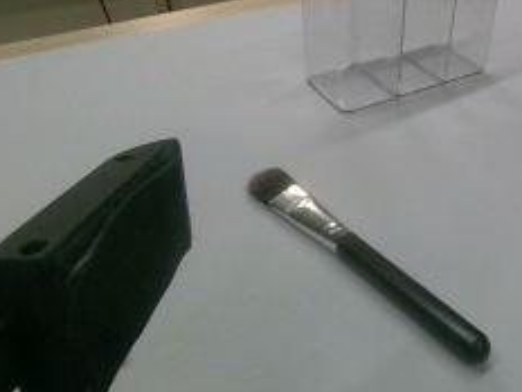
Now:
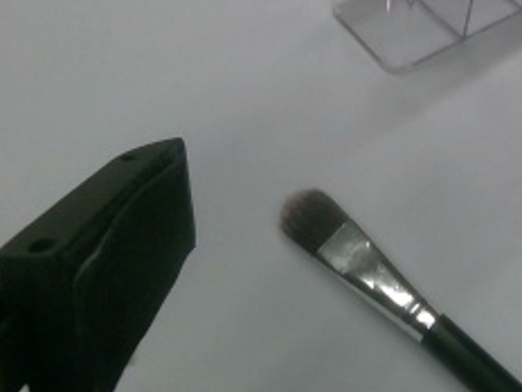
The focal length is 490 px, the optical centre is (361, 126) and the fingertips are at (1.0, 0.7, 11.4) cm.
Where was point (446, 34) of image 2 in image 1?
[386, 93]
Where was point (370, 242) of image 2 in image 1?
[308, 193]
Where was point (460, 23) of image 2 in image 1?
[396, 87]
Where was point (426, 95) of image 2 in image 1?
[369, 126]
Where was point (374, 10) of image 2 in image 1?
[334, 79]
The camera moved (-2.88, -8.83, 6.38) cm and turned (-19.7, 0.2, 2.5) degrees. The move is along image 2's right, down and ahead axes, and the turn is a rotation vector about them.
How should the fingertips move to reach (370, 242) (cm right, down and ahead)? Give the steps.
Same point in image 1: (308, 193)
Lens distortion: small
With the camera's turn undone = (308, 193) rotated by (19.7, -0.2, -2.5) degrees = (305, 25)
Parallax in y = 25 - 242 = -217 px
Pixels from centre = 25 - 126 = -101 px
Depth = (focal length × move down - pixels from centre × move ahead) / parallax = (490 × (-8.83) - (-101) × 6.38) / (-217) = (-4326.7 - (-644.38)) / (-217) = -3682.32 / (-217) = 17.0 cm
Right of the camera = (x - centre x) × depth / focal length = (370 - 361) × 17.0 / 490 = 0.3 cm
Down from the camera = (y - centre y) × depth / focal length = (242 - 126) × 17.0 / 490 = 4.0 cm
From the fingertips = (right, down, depth) - fingertips = (0.3, 4.0, 17.0) - (1.0, 0.7, 11.4) = (-0.7, 3.3, 5.6) cm
Between the fingers? no
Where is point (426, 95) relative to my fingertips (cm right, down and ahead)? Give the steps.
Same point in image 1: (369, 126)
Lens distortion: small
With the camera's turn undone = (369, 126) rotated by (19.7, -0.2, -2.5) degrees = (364, -50)
Parallax in y = -50 - 95 = -145 px
Pixels from centre = -50 - 126 = -176 px
Depth = (focal length × move down - pixels from centre × move ahead) / parallax = (490 × (-8.83) - (-176) × 6.38) / (-145) = (-4326.7 - (-1122.88)) / (-145) = -3203.82 / (-145) = 22.1 cm
Right of the camera = (x - centre x) × depth / focal length = (426 - 361) × 22.1 / 490 = 2.9 cm
Down from the camera = (y - centre y) × depth / focal length = (95 - 126) × 22.1 / 490 = -1.4 cm
From the fingertips = (right, down, depth) - fingertips = (2.9, -1.4, 22.1) - (1.0, 0.7, 11.4) = (1.9, -2.1, 10.7) cm
Between the fingers? no
